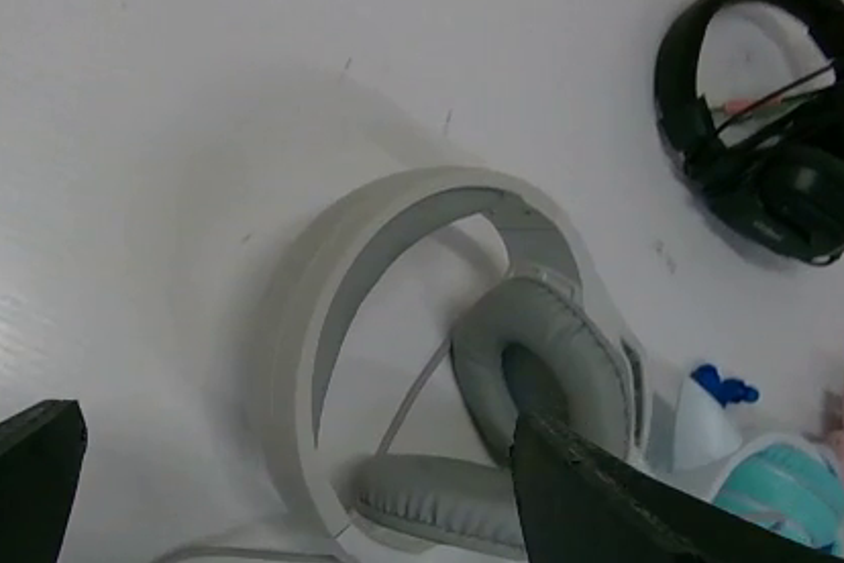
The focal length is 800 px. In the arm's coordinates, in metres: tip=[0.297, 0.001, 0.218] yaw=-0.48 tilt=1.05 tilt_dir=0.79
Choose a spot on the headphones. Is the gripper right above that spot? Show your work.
Headphones: pixel (806, 182)
Spot straight below the gripper: (78, 411)
Gap right in the picture ≈ 0.396 m
Gap up in the picture ≈ 0.135 m
Picture right, in the arm's axes = (cos(yaw), sin(yaw)) = (cos(-0.48), sin(-0.48)) = (0.887, -0.462)
Picture up, in the arm's axes = (-sin(yaw), cos(yaw)) = (0.462, 0.887)
Move = gap right * picture right + gap up * picture up = 0.396 * (0.887, -0.462) + 0.135 * (0.462, 0.887) = (0.414, -0.063) m
New position = tip + move = (0.297, 0.001) + (0.414, -0.063) = (0.711, -0.062) m
Length of the move = sqrt(0.414^2 + (-0.063)^2) = 0.419 m
Lined up (within 0.02 m)? 0.419 >= 0.02, so no
